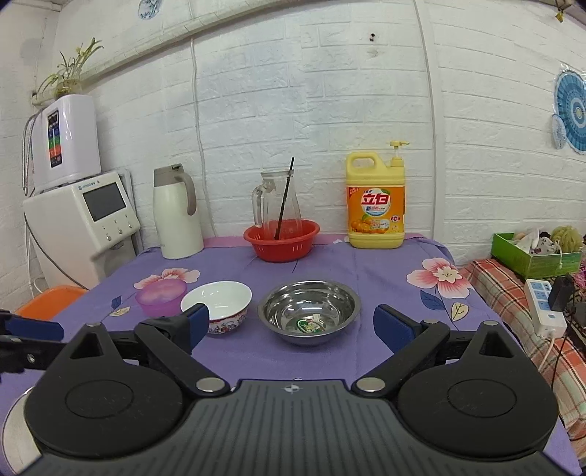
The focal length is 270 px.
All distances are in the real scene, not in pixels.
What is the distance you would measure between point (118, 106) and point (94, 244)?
0.49m

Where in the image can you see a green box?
(536, 254)

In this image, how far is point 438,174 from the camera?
67.3 cm

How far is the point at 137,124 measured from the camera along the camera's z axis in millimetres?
742

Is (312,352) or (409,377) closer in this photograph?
(409,377)

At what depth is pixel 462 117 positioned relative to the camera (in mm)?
609

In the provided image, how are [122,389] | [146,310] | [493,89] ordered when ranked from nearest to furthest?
1. [122,389]
2. [146,310]
3. [493,89]

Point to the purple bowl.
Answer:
(161,298)

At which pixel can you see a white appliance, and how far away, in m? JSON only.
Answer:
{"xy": [84, 223], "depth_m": 0.614}

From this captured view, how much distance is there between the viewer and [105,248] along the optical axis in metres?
0.67

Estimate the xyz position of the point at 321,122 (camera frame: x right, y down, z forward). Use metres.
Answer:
(0.075, -0.308, 0.682)

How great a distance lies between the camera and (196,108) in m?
0.71

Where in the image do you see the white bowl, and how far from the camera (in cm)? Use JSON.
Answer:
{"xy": [220, 306], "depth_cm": 44.4}

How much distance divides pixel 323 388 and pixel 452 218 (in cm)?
80.6

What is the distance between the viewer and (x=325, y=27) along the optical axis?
0.58m

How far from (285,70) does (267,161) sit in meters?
0.27

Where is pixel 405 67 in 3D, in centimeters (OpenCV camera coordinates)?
(30.5, -46.6, 59.0)

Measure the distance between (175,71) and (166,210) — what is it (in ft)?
1.45

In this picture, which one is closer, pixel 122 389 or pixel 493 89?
pixel 122 389

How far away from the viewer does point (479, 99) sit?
577 millimetres

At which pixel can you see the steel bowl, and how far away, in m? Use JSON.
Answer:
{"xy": [310, 311], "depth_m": 0.417}

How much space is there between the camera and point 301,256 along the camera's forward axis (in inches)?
25.59
